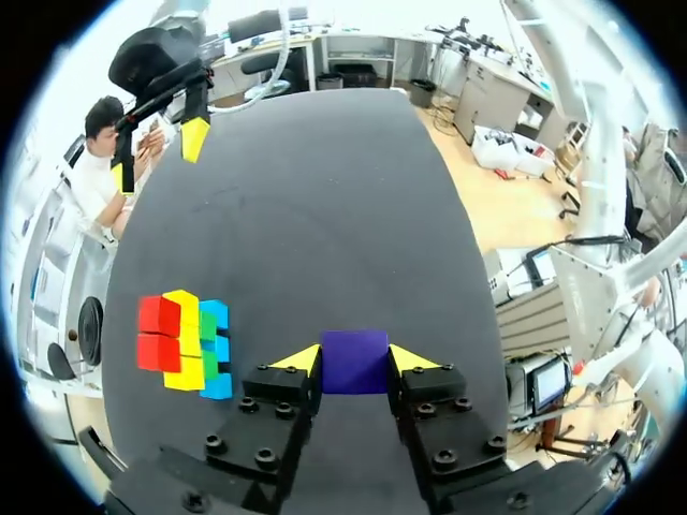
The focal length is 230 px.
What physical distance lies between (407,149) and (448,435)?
1.363 ft

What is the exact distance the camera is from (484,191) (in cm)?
134.3

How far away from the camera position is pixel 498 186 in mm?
1381

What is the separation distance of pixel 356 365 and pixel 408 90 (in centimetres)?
285.4

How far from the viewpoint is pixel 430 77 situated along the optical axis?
1735 mm

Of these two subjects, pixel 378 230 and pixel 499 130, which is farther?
pixel 499 130

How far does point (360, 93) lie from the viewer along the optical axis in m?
0.473

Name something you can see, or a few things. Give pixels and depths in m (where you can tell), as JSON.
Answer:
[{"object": "red cubes", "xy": [161, 328]}, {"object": "purple cube", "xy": [354, 362], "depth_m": 0.093}]

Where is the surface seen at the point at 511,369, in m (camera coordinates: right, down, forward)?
(0.641, 0.436, 0.679)

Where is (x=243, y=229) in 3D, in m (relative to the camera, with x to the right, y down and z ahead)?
(-0.159, -0.048, 0.295)

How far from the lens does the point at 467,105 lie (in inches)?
54.63

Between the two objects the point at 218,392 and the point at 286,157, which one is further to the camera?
the point at 286,157

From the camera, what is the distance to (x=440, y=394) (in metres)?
0.068

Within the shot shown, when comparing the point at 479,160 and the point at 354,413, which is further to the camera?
the point at 479,160

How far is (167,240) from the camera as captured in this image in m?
0.288

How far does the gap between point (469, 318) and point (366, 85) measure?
2.654 metres

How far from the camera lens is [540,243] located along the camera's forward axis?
3.872 ft

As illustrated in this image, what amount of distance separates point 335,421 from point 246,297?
178mm
